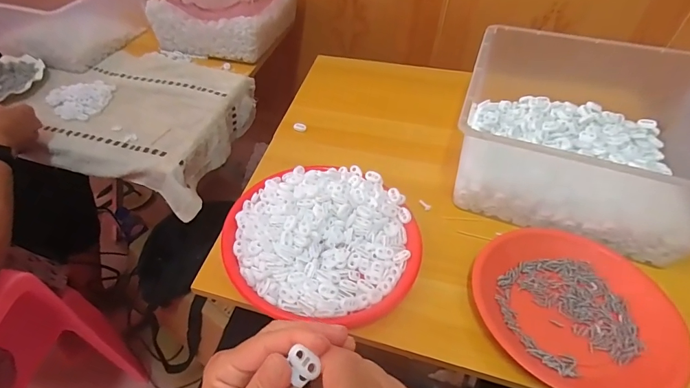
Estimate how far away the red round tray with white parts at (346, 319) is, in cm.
50.0
